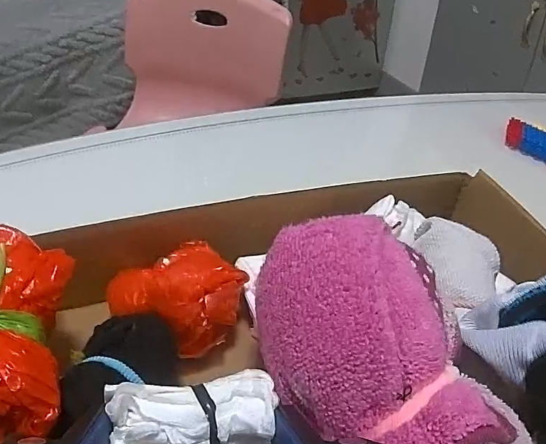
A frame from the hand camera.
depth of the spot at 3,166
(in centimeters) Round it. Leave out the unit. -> 33
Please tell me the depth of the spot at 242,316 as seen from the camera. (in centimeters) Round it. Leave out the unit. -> 24
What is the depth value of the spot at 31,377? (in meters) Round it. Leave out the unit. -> 0.14
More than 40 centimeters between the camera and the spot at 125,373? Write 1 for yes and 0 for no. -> 0
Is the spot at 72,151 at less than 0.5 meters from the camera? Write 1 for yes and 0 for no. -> 1
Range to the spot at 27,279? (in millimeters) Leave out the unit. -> 159
